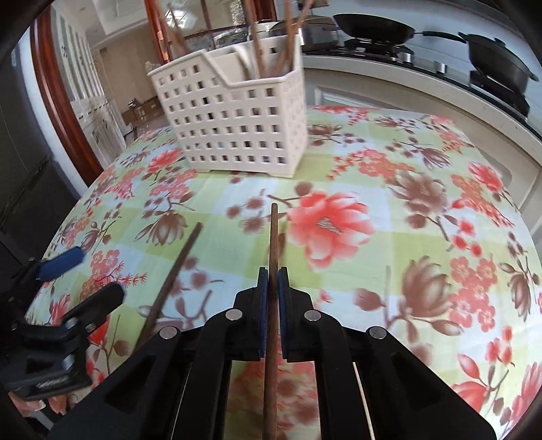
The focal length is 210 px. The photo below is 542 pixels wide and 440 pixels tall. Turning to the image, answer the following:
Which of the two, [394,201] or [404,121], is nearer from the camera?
[394,201]

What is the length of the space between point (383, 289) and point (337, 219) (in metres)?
0.07

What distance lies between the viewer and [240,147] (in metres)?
0.21

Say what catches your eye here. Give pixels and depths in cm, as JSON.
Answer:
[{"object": "white perforated utensil basket", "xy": [234, 125], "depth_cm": 18.7}, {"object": "brown chopstick", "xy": [272, 233], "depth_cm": 15.9}, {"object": "kitchen counter", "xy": [406, 78], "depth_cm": 29.7}, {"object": "round table", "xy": [423, 210], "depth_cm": 16.5}]

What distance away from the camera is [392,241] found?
15.1 centimetres

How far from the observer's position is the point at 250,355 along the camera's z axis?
0.06 m

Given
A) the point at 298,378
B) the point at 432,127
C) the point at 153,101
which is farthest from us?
the point at 153,101

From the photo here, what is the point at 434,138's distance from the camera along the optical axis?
0.834 ft

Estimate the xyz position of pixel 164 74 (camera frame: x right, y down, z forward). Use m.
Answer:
(-0.111, -0.154, 0.153)

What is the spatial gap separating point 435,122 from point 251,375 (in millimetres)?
498

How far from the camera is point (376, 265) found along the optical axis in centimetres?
14.1

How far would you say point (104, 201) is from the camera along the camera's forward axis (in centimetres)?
27.6

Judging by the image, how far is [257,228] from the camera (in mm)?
182

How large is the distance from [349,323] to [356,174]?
0.16 meters

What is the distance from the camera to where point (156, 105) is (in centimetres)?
421.7

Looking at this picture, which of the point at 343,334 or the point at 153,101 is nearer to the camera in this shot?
the point at 343,334

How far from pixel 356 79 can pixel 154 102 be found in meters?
5.73

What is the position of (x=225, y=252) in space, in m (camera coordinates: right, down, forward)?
(-0.039, 0.024, 0.171)
